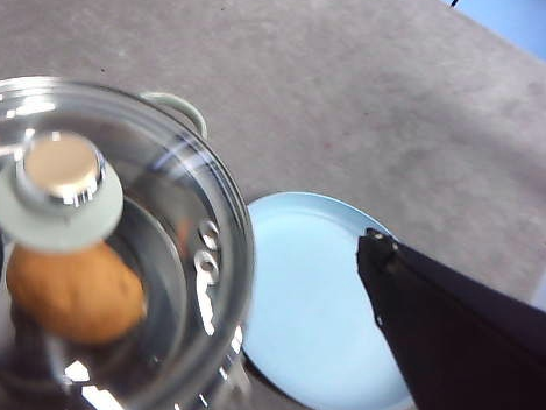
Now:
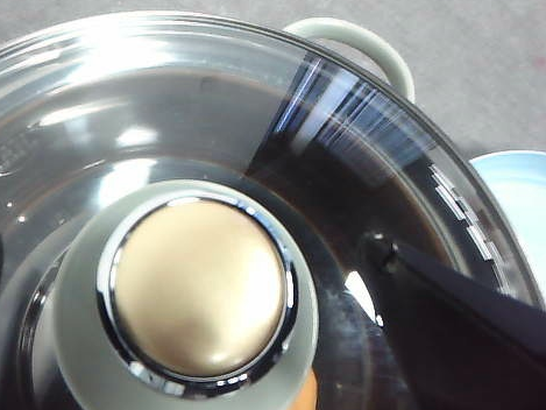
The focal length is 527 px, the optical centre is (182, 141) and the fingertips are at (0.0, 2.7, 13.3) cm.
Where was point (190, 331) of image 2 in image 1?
[53, 177]
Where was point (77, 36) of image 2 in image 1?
[15, 90]
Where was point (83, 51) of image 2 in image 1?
[18, 98]
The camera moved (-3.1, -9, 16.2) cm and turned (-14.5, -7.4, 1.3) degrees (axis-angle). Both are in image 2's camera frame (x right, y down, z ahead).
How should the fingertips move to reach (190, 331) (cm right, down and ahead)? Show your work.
In image 1: (53, 177)
Lens distortion: small
Without the rotation = (53, 177) rotated by (14.5, 7.4, -1.3) degrees = (122, 45)
Shift in y = 45 − 331 = -286 px
Pixels from centre = 45 − 141 = -96 px
Depth = (focal length × move down − pixels from centre × move ahead) / shift = (527 × (-9) − (-96) × 16.2) / (-286) = (-4743 − (-1555.2)) / (-286) = -3187.8 / (-286) = 11.1 cm
Right of the camera = (x − centre x) × depth / focal length = (190 − 182) × 11.1 / 527 = 0.2 cm
Down from the camera = (y − centre y) × depth / focal length = (331 − 141) × 11.1 / 527 = 4.0 cm
Offset = (right, down, depth) − fingertips = (0.2, 4.0, 11.1) − (0.0, 2.7, 13.3) = (0.2, 1.3, -2.2) cm
Would the fingertips close on that exact spot? yes
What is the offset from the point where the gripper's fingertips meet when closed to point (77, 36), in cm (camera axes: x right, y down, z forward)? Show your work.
In image 1: (15, 90)
Lens distortion: small
Without the rotation = (15, 90) rotated by (14.5, 7.4, -1.3) degrees = (78, -44)
Shift in y = -44 − 36 = -80 px
Pixels from centre = -44 − 141 = -185 px
Depth = (focal length × move down − pixels from centre × move ahead) / shift = (527 × (-9) − (-185) × 16.2) / (-80) = (-4743 − (-2997)) / (-80) = -1746 / (-80) = 21.8 cm
Right of the camera = (x − centre x) × depth / focal length = (77 − 182) × 21.8 / 527 = -4.3 cm
Down from the camera = (y − centre y) × depth / focal length = (36 − 141) × 21.8 / 527 = -4.3 cm
Offset = (right, down, depth) − fingertips = (-4.3, -4.3, 21.8) − (0.0, 2.7, 13.3) = (-4.3, -7.0, 8.5) cm
Would the fingertips close on that exact spot? no
